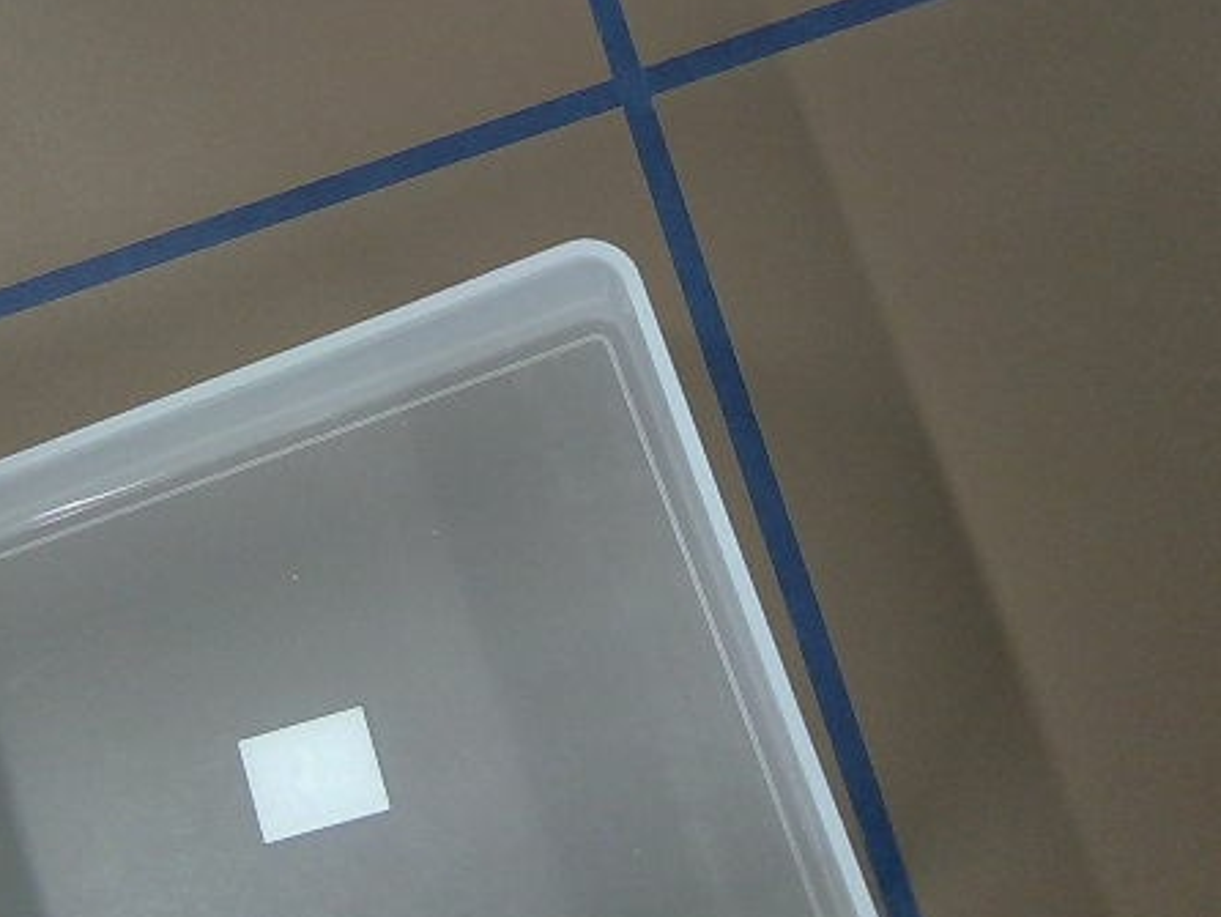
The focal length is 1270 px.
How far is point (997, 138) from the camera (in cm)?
41.4
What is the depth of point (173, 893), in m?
0.434
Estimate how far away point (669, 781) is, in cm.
41.4
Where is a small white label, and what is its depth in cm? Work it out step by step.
Position in the image: (313, 773)
Opposite edges: (252, 792), (376, 757)
Size in the image = sqrt((376 - 252)^2 + (792 - 757)^2) = 129 px
True size ≈ 4.5 cm
Distance = focal length * true size / size in the image = 1270 * 4.5 / 129 = 44.3 cm
